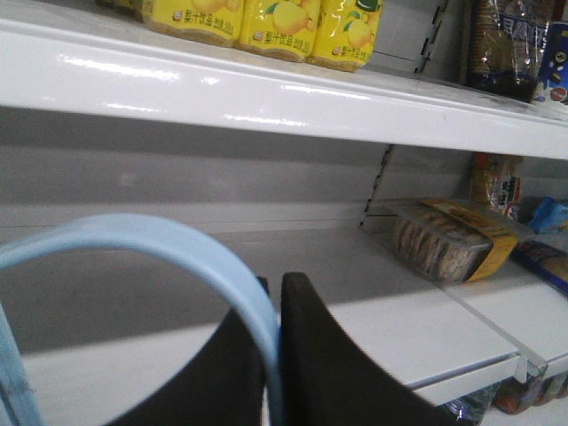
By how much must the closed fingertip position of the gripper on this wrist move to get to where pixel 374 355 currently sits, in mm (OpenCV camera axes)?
(116, 157, 392)

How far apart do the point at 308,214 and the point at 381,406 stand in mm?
709

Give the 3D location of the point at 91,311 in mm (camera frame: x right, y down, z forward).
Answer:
(-190, 122, 460)

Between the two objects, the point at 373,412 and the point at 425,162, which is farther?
the point at 425,162

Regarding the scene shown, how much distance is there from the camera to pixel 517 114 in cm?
40.1

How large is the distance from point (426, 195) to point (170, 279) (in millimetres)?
576

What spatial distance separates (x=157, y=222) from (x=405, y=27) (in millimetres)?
699

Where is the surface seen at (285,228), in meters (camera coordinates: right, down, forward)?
(0.019, 0.058, 0.745)

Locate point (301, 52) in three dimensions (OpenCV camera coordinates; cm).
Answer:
(2.2, -11.4, 35.3)

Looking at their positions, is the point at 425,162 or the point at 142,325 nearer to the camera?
the point at 142,325

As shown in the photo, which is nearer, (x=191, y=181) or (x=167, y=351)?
(x=167, y=351)

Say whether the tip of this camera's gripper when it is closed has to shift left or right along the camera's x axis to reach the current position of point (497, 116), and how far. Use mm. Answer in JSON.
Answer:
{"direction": "right", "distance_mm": 190}

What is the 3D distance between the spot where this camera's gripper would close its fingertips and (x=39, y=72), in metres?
0.15

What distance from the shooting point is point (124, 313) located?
47.0cm

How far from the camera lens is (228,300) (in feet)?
0.31

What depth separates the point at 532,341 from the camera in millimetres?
621

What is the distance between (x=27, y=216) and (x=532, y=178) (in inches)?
37.71

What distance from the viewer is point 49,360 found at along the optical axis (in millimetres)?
393

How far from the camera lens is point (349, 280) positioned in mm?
648

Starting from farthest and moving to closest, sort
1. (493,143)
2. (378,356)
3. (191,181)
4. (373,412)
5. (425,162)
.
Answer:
(425,162), (191,181), (378,356), (493,143), (373,412)

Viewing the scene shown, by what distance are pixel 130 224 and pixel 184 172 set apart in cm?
52.0

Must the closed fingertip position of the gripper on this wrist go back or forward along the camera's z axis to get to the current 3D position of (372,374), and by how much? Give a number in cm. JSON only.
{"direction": "back", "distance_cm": 4.8}

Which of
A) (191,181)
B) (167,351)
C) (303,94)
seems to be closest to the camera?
(303,94)

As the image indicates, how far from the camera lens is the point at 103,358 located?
412mm

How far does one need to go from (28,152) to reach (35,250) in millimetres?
466

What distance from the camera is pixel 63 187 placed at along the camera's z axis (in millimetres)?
546

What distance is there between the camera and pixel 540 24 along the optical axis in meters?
0.63
